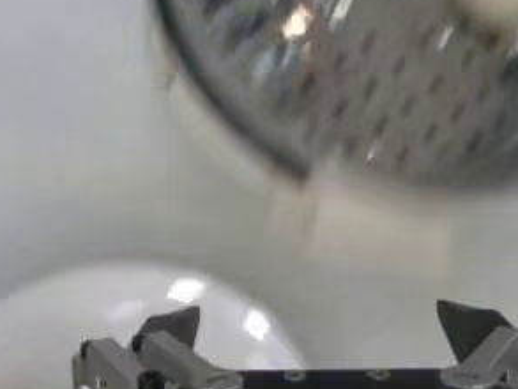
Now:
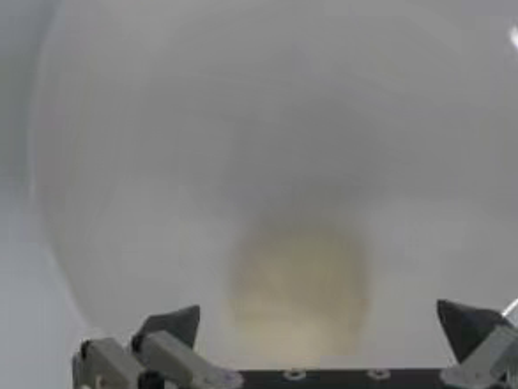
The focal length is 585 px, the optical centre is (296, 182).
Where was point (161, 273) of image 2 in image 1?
out of view
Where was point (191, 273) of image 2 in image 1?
out of view
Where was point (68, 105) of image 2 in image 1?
out of view
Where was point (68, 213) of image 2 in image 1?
out of view
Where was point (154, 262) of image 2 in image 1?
out of view
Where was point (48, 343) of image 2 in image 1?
out of view
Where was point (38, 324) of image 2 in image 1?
out of view
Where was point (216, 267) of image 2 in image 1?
out of view
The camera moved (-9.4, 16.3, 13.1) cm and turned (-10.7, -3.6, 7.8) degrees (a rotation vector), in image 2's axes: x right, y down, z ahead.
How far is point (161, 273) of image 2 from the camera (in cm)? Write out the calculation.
Match in image 1: out of view, so can't triangulate
Estimated depth ≈ 31.9 cm
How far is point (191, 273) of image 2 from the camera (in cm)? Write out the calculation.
Match in image 1: out of view, so can't triangulate
Estimated depth ≈ 32.4 cm
